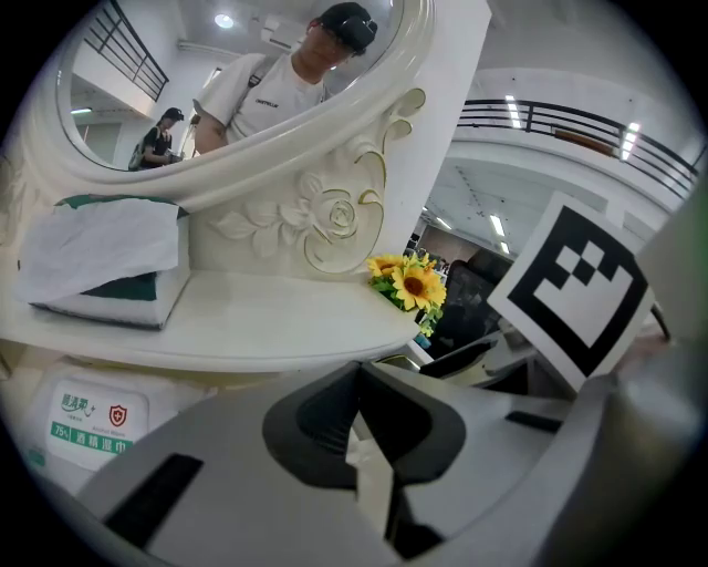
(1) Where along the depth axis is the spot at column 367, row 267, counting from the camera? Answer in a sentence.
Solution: From the lens, the spot at column 367, row 267 is about 28 centimetres away.
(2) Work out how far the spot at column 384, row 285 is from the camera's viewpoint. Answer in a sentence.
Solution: In this image, the depth of the spot at column 384, row 285 is roughly 28 centimetres.
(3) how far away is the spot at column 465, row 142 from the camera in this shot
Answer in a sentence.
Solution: The camera is separated from the spot at column 465, row 142 by 174 centimetres.
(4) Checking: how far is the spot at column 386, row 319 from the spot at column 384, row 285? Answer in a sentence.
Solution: In the real scene, the spot at column 386, row 319 and the spot at column 384, row 285 are separated by 8 centimetres, point to point.
